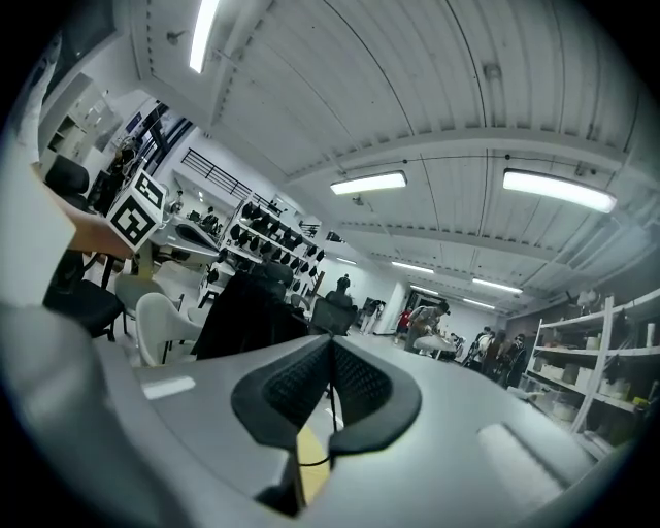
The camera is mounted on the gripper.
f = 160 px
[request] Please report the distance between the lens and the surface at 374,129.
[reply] 1411 millimeters
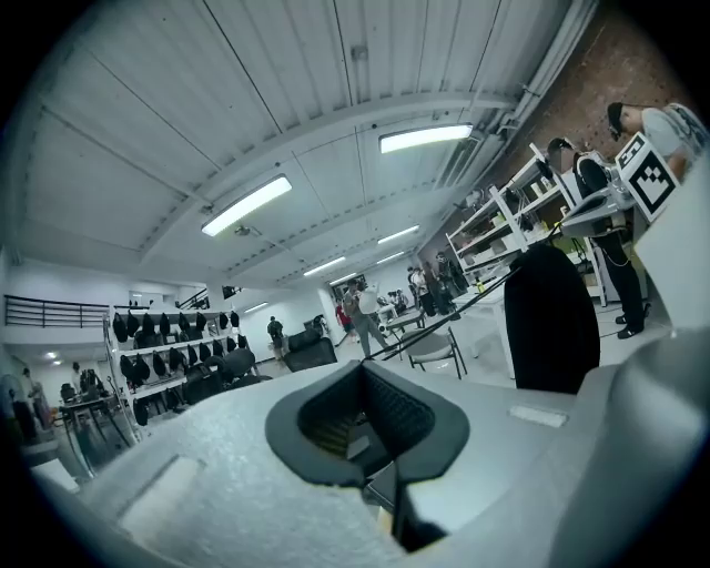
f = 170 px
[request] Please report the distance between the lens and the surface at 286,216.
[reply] 2535 millimeters
